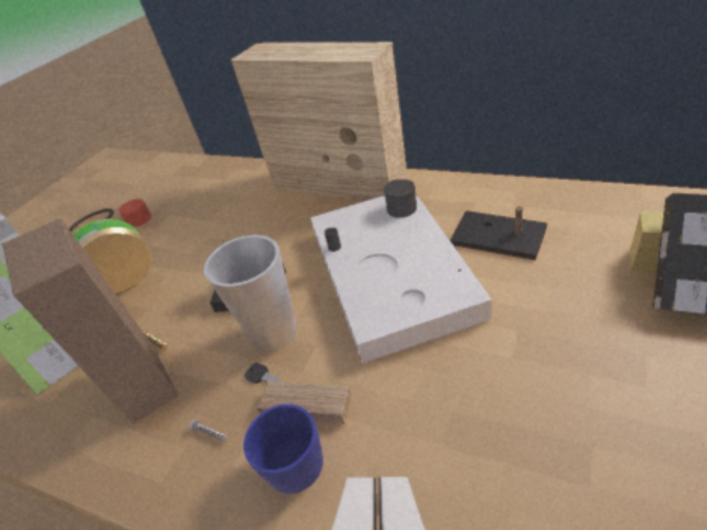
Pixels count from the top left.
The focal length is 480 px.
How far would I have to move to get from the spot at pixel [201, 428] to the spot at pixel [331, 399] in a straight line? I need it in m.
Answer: ~0.115 m
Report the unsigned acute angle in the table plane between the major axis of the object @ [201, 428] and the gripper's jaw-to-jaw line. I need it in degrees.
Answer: ~27 degrees
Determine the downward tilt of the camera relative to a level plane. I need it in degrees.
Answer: ~41 degrees
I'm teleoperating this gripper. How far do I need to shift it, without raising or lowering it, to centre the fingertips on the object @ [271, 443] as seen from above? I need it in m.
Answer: ~0.144 m
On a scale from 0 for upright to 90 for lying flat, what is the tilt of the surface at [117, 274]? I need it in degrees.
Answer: ~0 degrees
